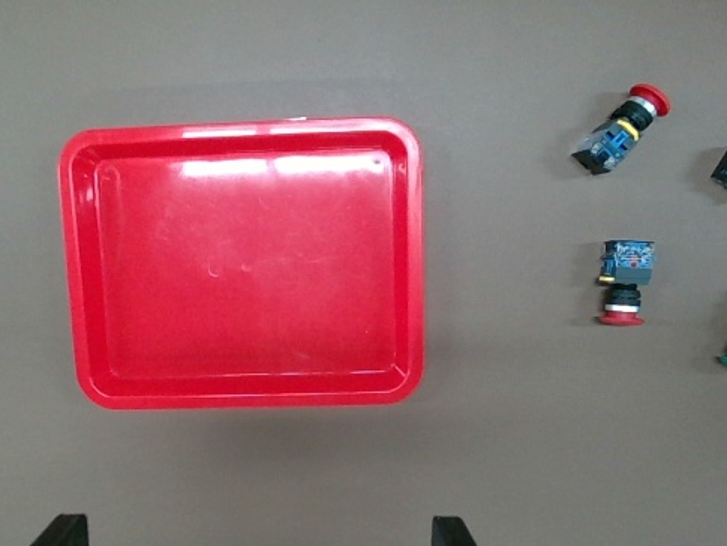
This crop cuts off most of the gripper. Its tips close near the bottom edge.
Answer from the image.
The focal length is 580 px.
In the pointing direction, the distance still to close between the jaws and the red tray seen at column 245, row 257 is 412 mm.
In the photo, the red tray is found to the left of the gripper.
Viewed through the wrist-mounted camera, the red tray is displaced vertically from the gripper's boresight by 77 mm up.
